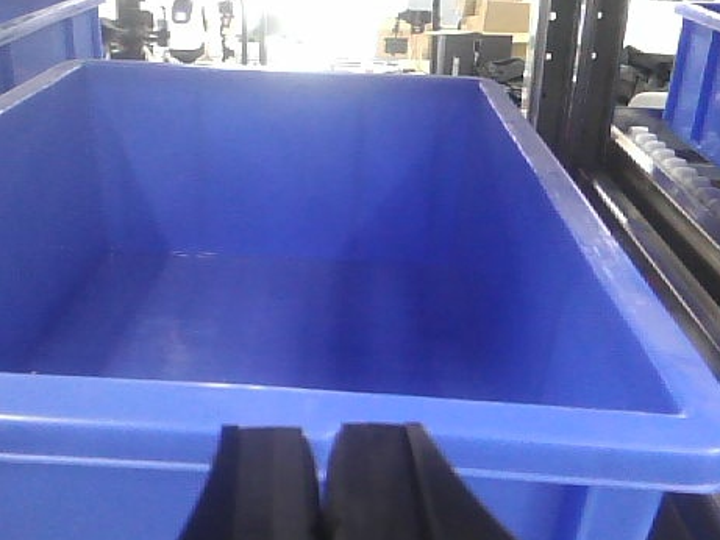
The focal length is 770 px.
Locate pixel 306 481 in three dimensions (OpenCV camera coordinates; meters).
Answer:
(-0.007, 0.026, 0.096)

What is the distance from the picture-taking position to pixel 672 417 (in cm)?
22.8

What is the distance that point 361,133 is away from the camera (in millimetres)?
649

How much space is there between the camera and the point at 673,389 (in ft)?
0.789

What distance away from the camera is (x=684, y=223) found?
78.4cm

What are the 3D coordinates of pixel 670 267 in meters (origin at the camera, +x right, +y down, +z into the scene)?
(0.286, -0.002, 0.735)

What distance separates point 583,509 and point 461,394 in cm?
27.5

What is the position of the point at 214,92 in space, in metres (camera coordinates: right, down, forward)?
(-0.120, -0.146, 0.634)

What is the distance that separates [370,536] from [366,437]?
0.072ft

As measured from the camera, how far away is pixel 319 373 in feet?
1.711

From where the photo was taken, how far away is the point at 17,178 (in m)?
0.497

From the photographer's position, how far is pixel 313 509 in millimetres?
91

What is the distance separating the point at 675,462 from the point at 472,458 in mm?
54

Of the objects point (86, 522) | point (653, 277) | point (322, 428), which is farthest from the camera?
point (653, 277)

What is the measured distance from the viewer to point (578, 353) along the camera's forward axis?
325 millimetres

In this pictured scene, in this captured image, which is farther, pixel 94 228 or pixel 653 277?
pixel 653 277

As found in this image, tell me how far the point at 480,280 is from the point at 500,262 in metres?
0.061

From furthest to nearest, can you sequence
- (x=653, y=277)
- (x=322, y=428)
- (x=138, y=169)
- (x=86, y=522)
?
(x=653, y=277), (x=138, y=169), (x=86, y=522), (x=322, y=428)

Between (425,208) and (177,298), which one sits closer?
(177,298)

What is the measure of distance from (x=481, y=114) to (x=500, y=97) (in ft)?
0.068

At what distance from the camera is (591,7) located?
93.4cm

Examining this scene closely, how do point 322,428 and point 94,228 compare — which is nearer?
point 322,428

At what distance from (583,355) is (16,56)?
0.697 metres
